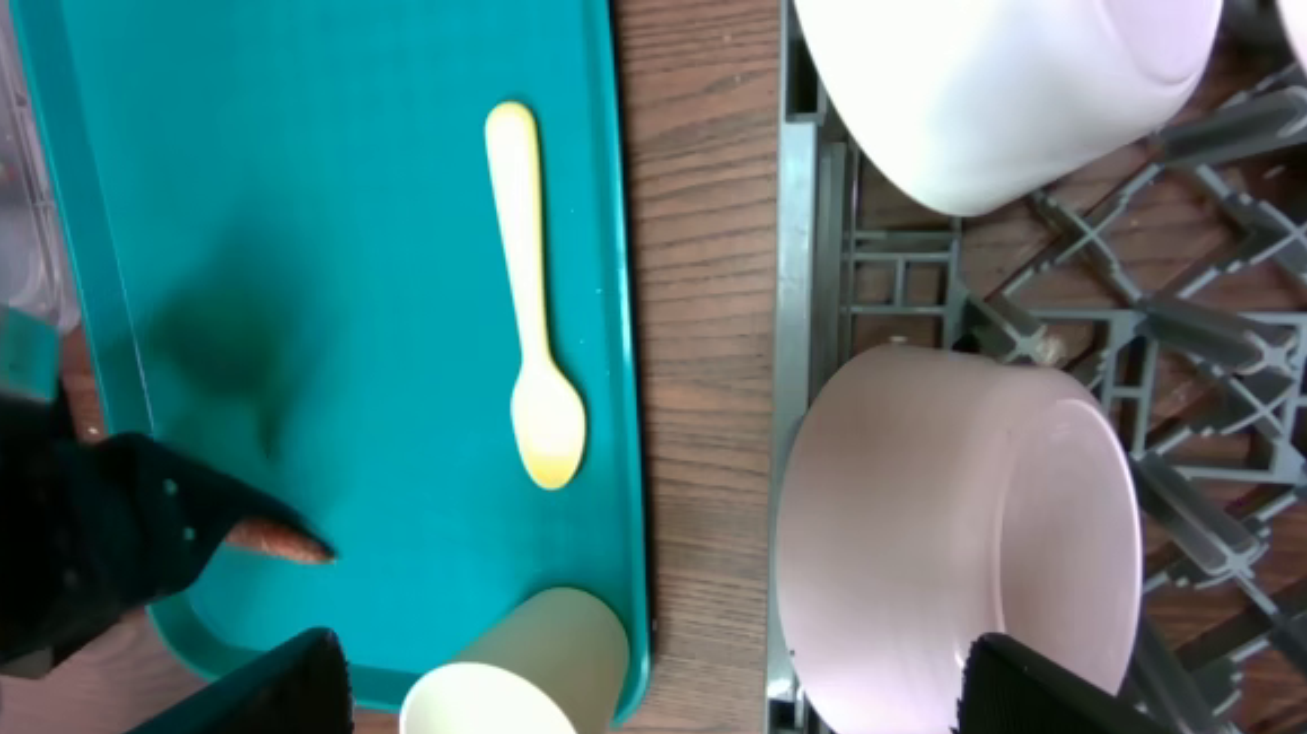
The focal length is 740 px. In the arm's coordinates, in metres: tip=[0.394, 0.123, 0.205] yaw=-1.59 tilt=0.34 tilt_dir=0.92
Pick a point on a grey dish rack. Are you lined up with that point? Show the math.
Grey dish rack: at (1269, 357)
Going straight down, the gripper lands at: (765, 445)
Offset right in the picture ≈ 0.111 m
Offset up in the picture ≈ 0.029 m
Picture right, in the arm's axes = (cos(yaw), sin(yaw)) = (cos(-1.59), sin(-1.59)) = (-0.019, -1.000)
Picture up, in the arm's axes = (-sin(yaw), cos(yaw)) = (1.000, -0.019)
Move = offset right × picture right + offset up × picture up = 0.111 × (-0.019, -1.000) + 0.029 × (1.000, -0.019) = (0.027, -0.112) m
Goal = tip + move = (0.394, 0.123) + (0.027, -0.112) = (0.421, 0.011) m
Length of the move = √(0.027² + (-0.112)²) = 0.115 m
Lined up (within 0.02 m)? 0.115 ≥ 0.02, so no
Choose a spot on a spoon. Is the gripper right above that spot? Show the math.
Spoon: at (547, 405)
Going straight down, the gripper lands at: (765, 445)
Offset right in the picture ≈ -0.105 m
Offset up in the picture ≈ -0.017 m, ignoring height (the point only appears above the landing spot because of the viewpoint)
Picture right, in the arm's axes = (cos(yaw), sin(yaw)) = (cos(-1.59), sin(-1.59)) = (-0.019, -1.000)
Picture up, in the arm's axes = (-sin(yaw), cos(yaw)) = (1.000, -0.019)
Move = offset right × picture right + offset up × picture up = -0.105 × (-0.019, -1.000) + (-0.017) × (1.000, -0.019) = (-0.015, 0.105) m
Goal = tip + move = (0.394, 0.123) + (-0.015, 0.105) = (0.379, 0.228) m
Length of the move = √((-0.015)² + 0.105²) = 0.106 m
Lined up (within 0.02 m)? 0.106 ≥ 0.02, so no
